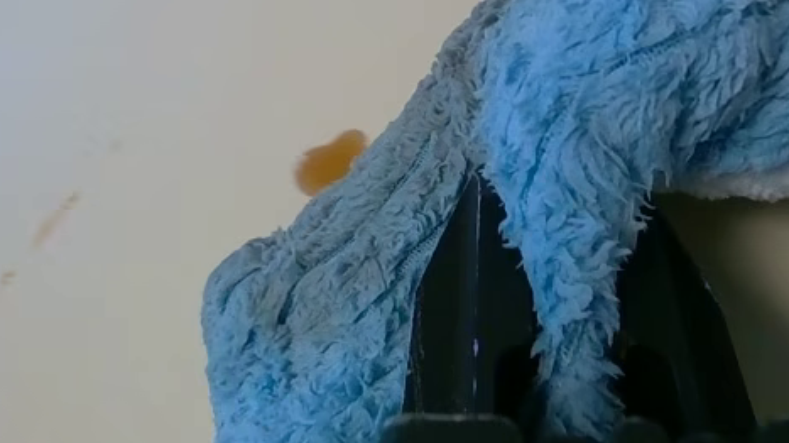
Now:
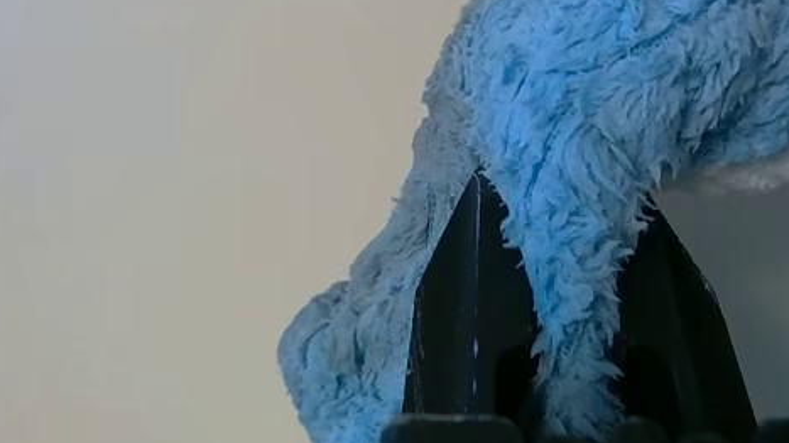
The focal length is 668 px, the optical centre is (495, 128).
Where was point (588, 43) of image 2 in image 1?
moved
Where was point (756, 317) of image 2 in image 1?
out of view
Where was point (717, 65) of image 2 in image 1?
moved
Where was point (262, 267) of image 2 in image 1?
out of view
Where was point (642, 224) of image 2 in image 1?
on the gripper
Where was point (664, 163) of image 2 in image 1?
on the gripper
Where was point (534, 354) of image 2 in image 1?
on the gripper
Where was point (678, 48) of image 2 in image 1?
moved
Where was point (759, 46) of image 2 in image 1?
moved
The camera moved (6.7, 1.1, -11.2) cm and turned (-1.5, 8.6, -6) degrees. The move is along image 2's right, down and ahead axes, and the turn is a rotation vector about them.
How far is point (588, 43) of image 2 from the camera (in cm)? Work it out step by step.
In image 1: it moved, so can't triangulate
Depth by eye ≈ 9.6 cm
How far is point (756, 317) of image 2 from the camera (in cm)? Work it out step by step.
In image 1: out of view, so can't triangulate
Depth by eye ≈ 19.9 cm
